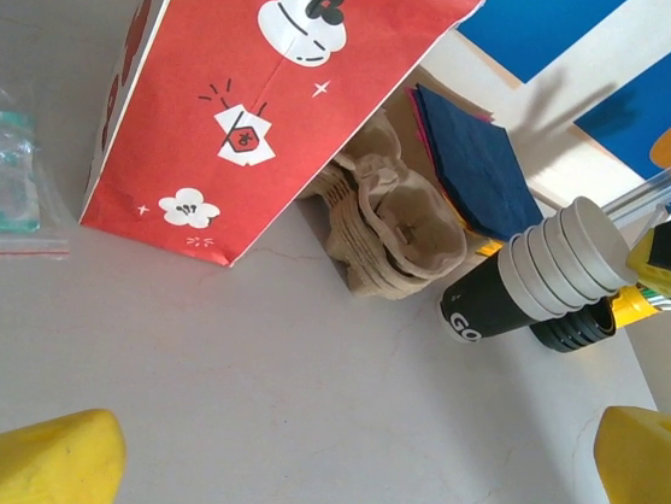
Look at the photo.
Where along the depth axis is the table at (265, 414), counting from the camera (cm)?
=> About 33.2cm from the camera.
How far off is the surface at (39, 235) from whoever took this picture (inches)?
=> It's 11.7in away.
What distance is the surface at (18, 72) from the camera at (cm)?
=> I'd estimate 34.7cm.
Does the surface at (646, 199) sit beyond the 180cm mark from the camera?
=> No
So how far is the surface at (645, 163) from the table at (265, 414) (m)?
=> Roughly 0.815m.
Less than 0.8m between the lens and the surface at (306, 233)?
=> Yes
